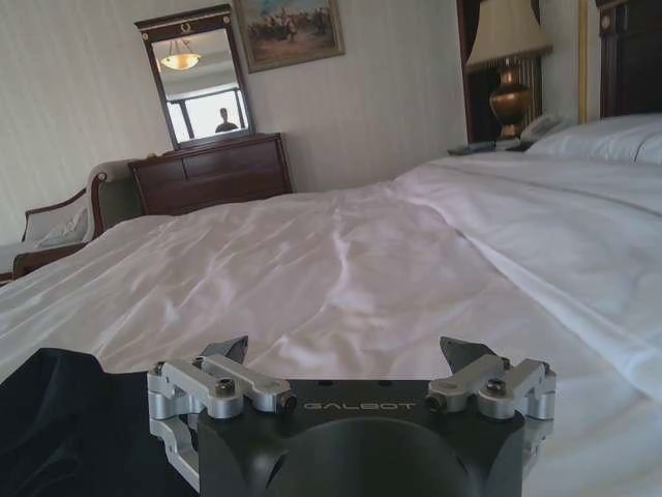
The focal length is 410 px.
Range to the dark fabric seen at (62, 414)? Reply in plain English. -> The dark fabric seen at (62, 414) sits about 0.36 meters away.
Range to the surface at (196, 244)? Reply in plain English. -> The surface at (196, 244) sits about 1.05 meters away.
Range to the surface at (331, 319)? Reply in plain English. -> The surface at (331, 319) sits about 0.56 meters away.
